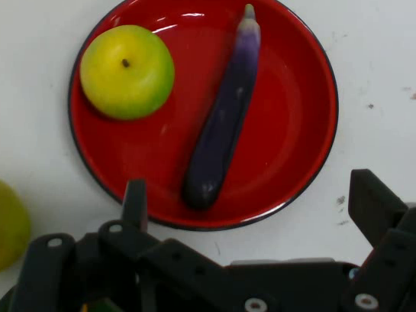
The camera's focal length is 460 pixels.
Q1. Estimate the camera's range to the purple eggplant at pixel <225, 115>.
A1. 40.0cm

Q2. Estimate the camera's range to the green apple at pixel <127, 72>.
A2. 38.7cm

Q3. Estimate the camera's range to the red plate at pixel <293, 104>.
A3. 44.2cm

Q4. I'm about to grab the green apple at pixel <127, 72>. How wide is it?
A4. 8.2cm

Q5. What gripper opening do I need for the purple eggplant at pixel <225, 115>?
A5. 3.0cm

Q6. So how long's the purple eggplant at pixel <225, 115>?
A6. 18.1cm

